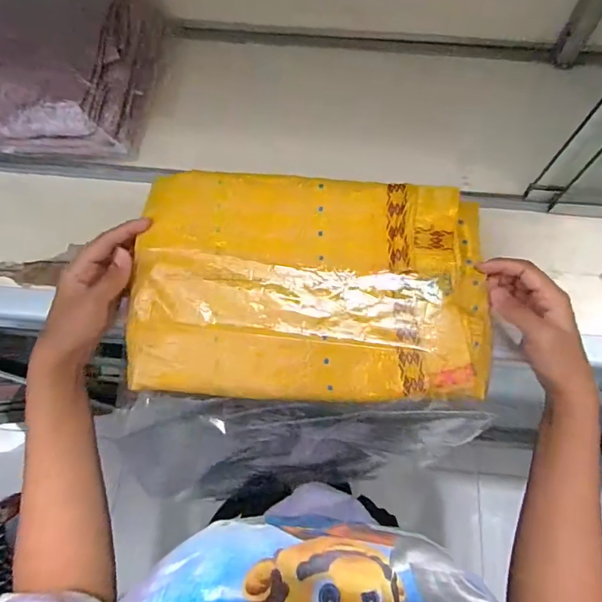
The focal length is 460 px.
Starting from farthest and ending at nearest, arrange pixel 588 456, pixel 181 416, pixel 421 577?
pixel 181 416 → pixel 588 456 → pixel 421 577

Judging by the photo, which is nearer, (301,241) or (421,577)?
(421,577)

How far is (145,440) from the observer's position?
0.44 m

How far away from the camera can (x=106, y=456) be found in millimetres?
430

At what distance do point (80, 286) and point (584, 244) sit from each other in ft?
1.55

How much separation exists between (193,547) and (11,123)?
1.398ft

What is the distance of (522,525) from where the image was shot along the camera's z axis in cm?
39.9

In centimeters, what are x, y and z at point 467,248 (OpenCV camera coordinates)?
(15.4, -4.9, 41.7)

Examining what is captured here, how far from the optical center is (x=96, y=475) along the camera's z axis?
41.6 centimetres

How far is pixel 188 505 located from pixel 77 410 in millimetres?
158

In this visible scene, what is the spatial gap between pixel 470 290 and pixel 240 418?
25.7 centimetres

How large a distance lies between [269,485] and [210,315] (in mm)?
231

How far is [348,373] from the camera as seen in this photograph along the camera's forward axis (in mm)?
380

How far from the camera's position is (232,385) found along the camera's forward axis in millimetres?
392

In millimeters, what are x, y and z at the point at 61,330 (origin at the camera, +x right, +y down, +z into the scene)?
(-197, 23, 384)

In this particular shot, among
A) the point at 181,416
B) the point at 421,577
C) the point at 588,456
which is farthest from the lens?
the point at 181,416

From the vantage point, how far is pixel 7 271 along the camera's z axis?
0.46 metres

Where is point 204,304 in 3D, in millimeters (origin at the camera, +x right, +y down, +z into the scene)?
(-82, 1, 394)

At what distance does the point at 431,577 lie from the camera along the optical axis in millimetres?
295

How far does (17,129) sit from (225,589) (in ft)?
1.48

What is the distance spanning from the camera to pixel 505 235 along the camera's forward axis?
484 mm

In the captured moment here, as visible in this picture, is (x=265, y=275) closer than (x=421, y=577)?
No

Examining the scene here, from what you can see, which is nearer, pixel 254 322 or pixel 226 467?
pixel 254 322
